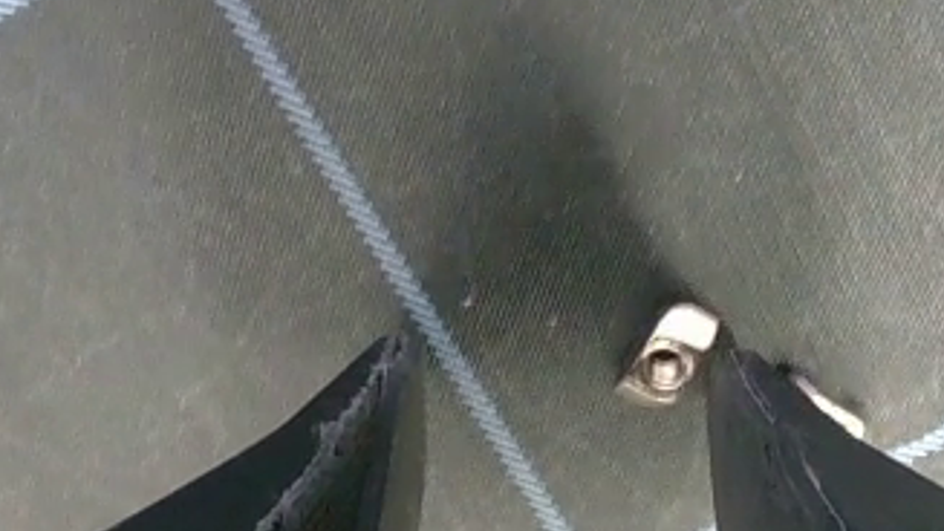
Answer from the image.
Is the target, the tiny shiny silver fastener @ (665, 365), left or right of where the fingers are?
right
